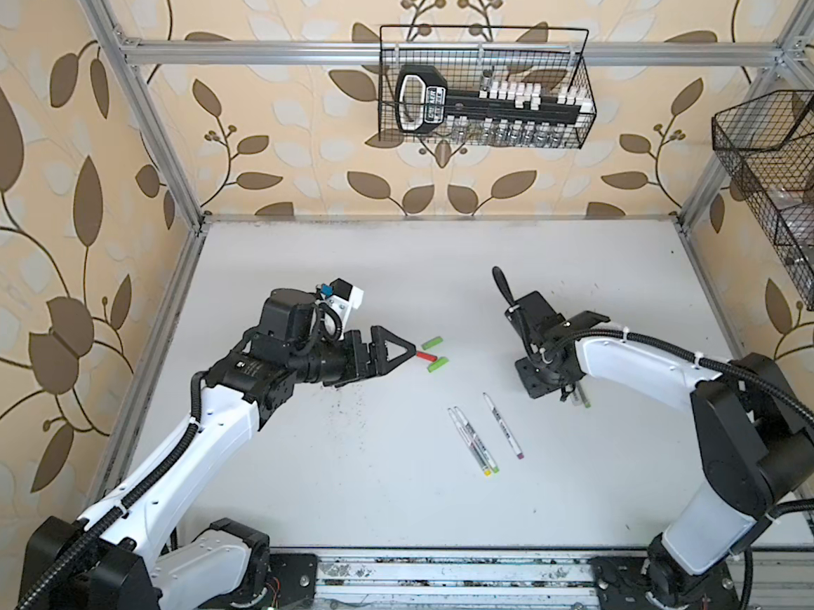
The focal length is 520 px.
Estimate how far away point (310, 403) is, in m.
0.949
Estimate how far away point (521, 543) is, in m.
0.789
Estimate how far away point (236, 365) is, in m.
0.590
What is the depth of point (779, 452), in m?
0.473
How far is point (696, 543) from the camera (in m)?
0.600
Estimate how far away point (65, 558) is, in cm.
39.2
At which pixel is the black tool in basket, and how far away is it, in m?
(426, 102), 0.860 m
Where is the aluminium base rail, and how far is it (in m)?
(358, 602), 0.740 m
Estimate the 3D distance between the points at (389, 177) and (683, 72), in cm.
63.0
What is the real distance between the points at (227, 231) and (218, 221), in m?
0.050
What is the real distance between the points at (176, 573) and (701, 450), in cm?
53.7
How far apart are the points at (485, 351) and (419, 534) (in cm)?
35.1
